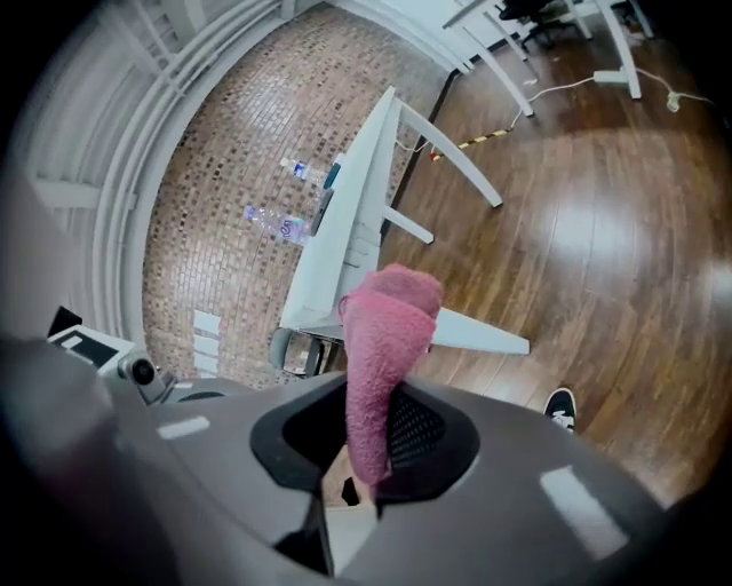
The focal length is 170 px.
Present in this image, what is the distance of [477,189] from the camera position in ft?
2.922

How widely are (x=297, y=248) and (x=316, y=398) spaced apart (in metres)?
1.684

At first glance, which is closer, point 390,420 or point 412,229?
point 390,420

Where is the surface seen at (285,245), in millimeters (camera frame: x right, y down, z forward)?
(-790, -413, 1503)

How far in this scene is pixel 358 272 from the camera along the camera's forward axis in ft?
0.643

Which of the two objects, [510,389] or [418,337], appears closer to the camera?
[418,337]

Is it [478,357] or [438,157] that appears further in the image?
[438,157]

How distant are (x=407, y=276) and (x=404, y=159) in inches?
84.99

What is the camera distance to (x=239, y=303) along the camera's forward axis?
147.7cm

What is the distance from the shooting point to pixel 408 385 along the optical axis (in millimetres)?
83

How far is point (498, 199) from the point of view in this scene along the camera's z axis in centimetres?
71.3

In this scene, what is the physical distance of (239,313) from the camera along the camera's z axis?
4.912 ft

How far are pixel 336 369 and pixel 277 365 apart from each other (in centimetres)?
65.4

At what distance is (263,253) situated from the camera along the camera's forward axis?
57.00 inches

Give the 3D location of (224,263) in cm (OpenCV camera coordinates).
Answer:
(-135.2, -24.0, 133.1)

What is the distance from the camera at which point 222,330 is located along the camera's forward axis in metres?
1.463

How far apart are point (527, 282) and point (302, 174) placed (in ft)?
3.321

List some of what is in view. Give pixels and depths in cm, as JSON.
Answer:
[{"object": "cloth", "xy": [383, 342], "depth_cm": 8.0}]
